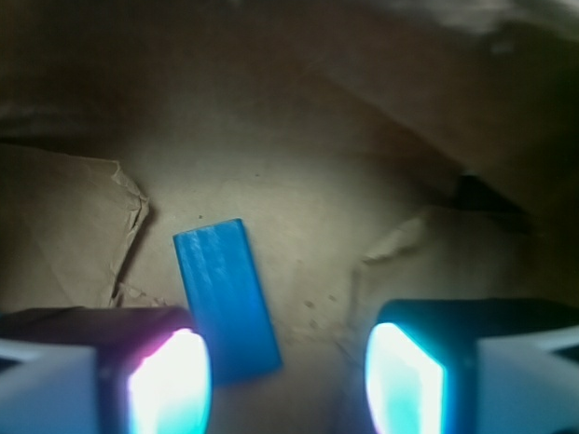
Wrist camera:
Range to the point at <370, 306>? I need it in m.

0.135 metres.

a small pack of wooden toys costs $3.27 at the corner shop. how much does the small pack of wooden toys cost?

the small pack of wooden toys costs $3.27.

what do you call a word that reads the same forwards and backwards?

a word that reads the same both ways is called a palindrome.

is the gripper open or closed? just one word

open

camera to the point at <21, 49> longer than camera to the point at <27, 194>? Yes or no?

No.

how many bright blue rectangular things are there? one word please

one

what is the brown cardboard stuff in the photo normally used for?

packing and shipping things

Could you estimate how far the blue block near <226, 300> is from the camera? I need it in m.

0.120 metres.

